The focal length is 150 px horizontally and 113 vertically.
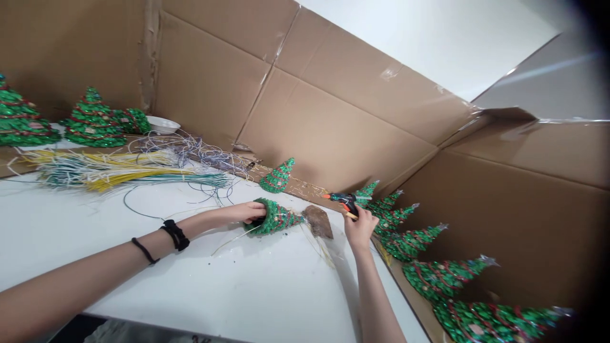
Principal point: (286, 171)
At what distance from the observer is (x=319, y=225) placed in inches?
18.19

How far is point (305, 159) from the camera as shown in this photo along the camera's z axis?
26.65 inches

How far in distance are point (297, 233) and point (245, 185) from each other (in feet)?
0.85

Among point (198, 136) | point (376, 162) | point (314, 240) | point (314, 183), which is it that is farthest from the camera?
point (314, 183)

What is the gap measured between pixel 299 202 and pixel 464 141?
702mm

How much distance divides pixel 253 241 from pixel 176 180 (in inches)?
11.12

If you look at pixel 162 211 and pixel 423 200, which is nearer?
pixel 162 211

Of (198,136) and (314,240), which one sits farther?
(198,136)

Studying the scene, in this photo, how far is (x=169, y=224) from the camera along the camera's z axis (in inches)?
8.92

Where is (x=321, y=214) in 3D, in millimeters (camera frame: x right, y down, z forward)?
(124, 200, 530)

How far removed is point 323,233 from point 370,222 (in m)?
0.14

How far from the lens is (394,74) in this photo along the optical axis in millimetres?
459

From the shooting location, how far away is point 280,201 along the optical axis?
0.52 meters

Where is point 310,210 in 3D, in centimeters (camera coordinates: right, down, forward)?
(8.4, 17.8, 52.5)

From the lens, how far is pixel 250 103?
55.0cm

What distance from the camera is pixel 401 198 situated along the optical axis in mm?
785

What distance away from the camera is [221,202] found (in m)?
0.39

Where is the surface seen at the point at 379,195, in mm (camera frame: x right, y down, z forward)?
(481, 162, 776)

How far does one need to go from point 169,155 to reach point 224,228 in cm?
32.4

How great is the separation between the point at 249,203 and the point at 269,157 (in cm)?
40.1

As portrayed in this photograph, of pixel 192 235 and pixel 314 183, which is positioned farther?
pixel 314 183

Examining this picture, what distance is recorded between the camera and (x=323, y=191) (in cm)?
72.9

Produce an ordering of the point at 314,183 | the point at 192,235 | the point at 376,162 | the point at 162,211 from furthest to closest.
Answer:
the point at 314,183 → the point at 376,162 → the point at 162,211 → the point at 192,235
